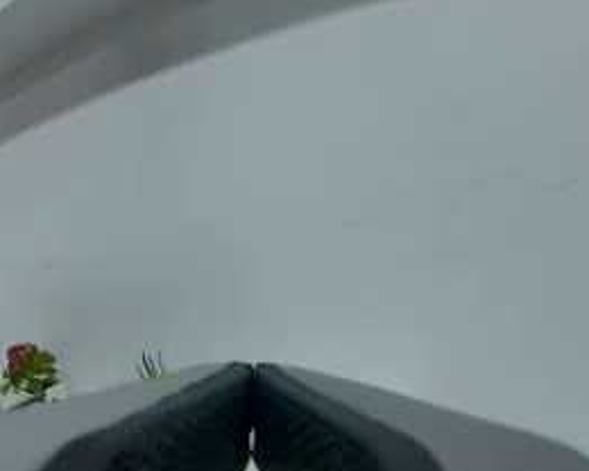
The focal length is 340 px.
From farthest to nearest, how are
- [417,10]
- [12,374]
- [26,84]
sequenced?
[26,84] > [12,374] > [417,10]

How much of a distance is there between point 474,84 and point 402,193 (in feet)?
0.607

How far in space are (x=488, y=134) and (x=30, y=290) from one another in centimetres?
88.8

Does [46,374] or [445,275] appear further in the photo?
[46,374]

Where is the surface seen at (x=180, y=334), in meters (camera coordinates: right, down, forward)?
(-0.186, 0.167, 0.541)

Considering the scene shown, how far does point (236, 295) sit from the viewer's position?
0.515m

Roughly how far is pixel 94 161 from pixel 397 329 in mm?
579

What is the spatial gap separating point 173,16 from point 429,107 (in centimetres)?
44.8

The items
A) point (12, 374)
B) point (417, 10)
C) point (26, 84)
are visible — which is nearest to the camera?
point (417, 10)

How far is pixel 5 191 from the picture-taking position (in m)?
0.607

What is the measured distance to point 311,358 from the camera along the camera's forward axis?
503 mm

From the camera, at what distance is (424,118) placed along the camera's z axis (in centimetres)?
44.2

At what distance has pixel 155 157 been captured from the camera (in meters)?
0.523

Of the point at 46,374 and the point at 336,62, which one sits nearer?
the point at 336,62

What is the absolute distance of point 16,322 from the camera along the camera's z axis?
0.630 metres

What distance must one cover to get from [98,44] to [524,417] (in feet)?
3.189

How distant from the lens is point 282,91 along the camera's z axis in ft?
1.555

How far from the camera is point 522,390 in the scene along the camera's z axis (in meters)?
0.451

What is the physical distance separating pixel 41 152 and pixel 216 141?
15.97 inches

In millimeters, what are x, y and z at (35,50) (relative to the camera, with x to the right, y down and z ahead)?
(-540, -379, 528)

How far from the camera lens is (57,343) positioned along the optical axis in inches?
23.83

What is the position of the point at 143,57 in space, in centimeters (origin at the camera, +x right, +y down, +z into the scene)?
(-26.2, -31.0, 51.1)

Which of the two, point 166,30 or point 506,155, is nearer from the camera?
point 506,155
